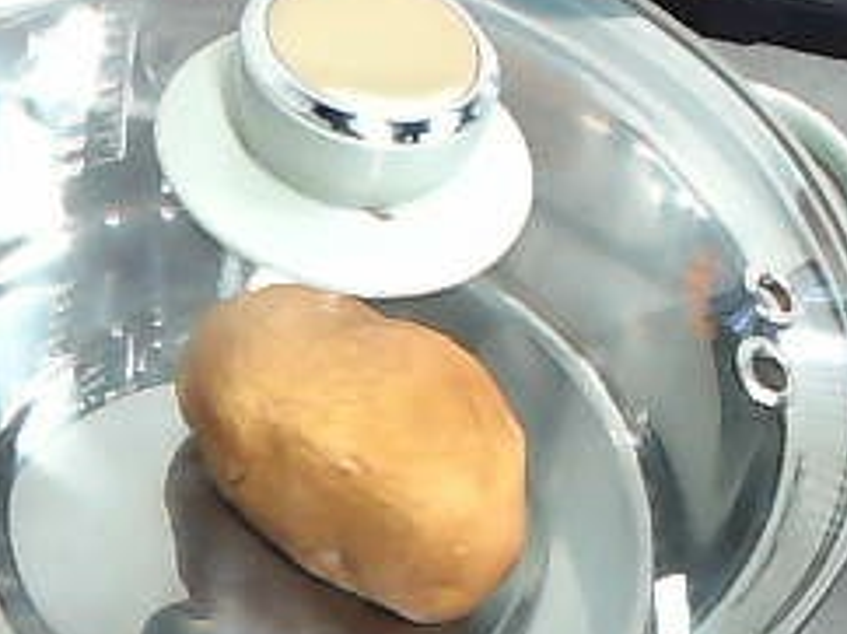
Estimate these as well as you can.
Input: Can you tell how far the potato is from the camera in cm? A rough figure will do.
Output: 35
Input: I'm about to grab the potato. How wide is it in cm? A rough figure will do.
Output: 8
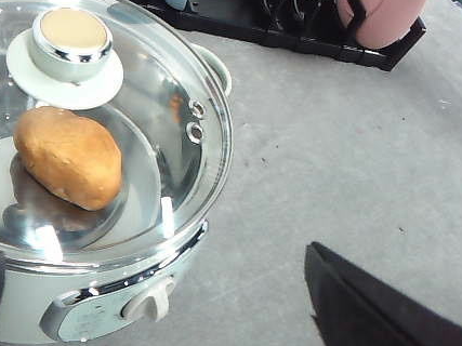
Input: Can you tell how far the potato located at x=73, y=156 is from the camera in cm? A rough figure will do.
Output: 34
